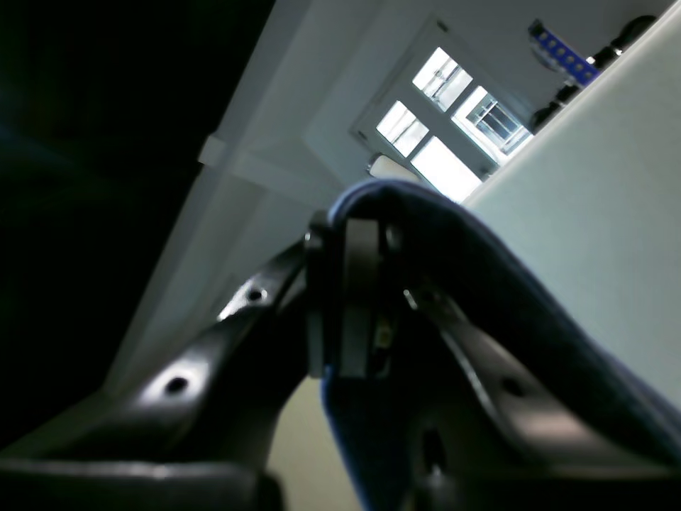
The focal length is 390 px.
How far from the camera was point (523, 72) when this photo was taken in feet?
7.015

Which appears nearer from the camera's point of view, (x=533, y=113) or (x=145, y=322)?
(x=533, y=113)

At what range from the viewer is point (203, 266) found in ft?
9.458

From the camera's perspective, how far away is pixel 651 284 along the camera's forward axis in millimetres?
423

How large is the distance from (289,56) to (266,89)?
21.6 centimetres

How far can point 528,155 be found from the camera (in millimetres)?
447

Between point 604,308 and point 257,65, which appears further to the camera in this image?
point 257,65

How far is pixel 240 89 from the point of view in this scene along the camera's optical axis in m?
2.255

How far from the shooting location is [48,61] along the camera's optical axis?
165.0 centimetres

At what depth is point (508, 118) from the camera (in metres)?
2.217

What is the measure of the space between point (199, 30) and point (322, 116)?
838 millimetres

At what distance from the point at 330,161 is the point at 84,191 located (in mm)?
1427

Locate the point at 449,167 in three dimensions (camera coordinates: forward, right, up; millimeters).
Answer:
(2413, 687, 555)

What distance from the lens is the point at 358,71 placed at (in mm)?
2385

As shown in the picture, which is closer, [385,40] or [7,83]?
[7,83]

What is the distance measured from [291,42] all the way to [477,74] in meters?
1.068

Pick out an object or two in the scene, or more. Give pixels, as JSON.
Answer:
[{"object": "window", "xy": [452, 128]}, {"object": "shirt", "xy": [529, 320]}]

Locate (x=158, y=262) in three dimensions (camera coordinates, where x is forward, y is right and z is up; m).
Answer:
(2.851, -1.323, -0.050)
